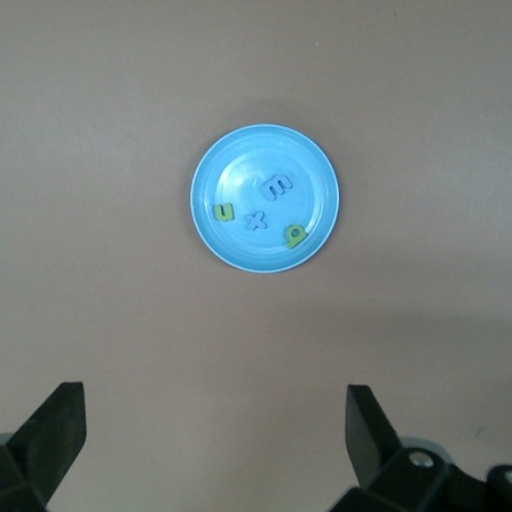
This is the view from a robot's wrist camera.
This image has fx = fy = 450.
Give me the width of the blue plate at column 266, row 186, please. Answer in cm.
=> 19.9 centimetres
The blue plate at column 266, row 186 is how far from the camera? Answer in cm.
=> 61.2 centimetres
